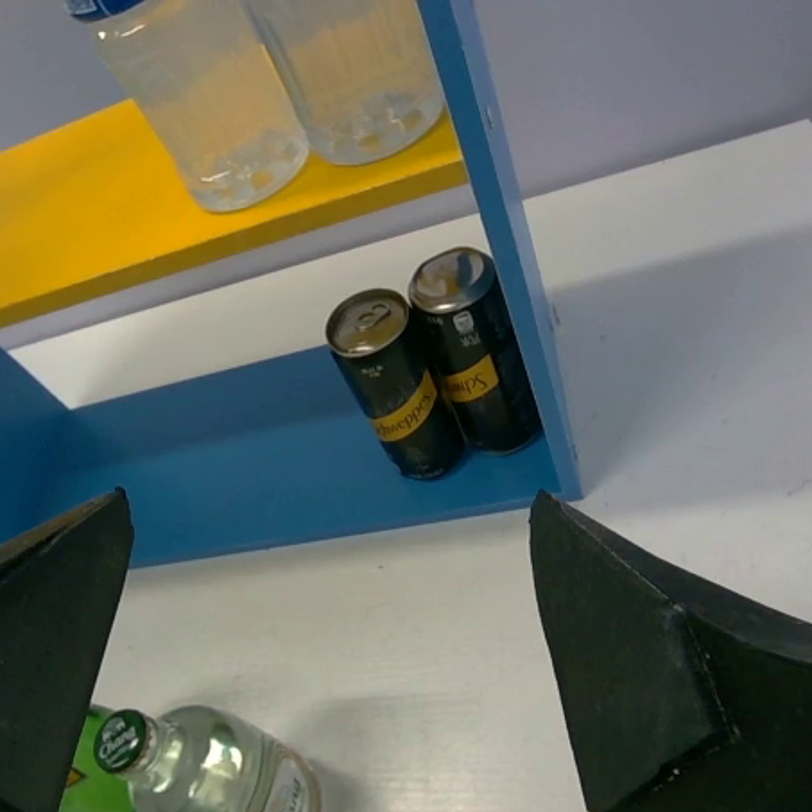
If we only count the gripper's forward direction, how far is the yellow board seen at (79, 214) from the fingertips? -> 26.2 centimeters
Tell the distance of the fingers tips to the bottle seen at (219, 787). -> 25.2 centimeters
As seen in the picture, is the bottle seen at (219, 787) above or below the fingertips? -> below
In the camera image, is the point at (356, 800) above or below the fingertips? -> below
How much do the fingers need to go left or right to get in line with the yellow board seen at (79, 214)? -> left 15.0 centimeters
